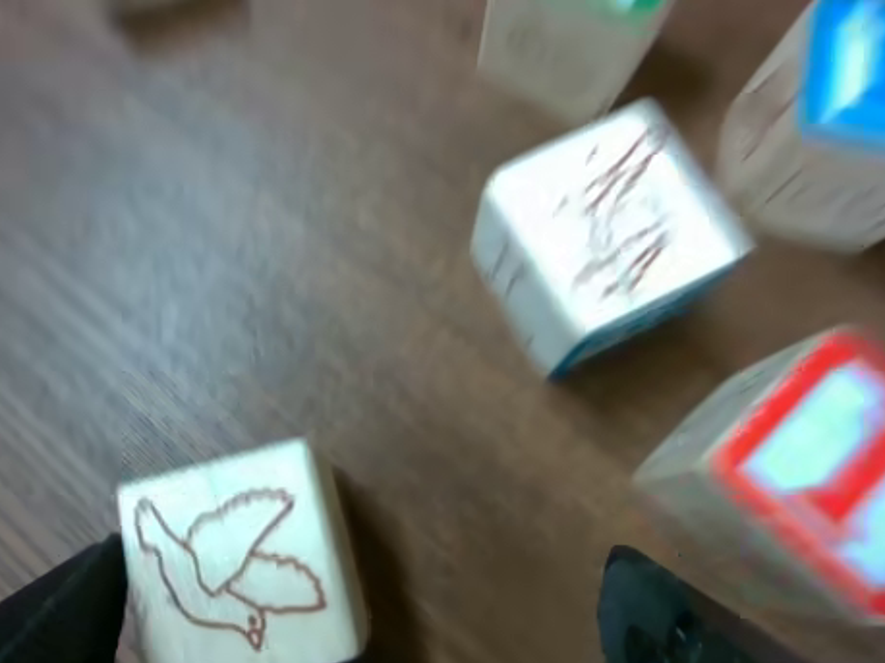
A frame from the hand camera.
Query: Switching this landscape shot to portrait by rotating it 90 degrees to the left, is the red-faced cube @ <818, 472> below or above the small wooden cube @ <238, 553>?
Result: above
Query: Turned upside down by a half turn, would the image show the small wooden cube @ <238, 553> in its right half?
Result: yes
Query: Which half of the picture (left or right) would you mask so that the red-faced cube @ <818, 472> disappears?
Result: right
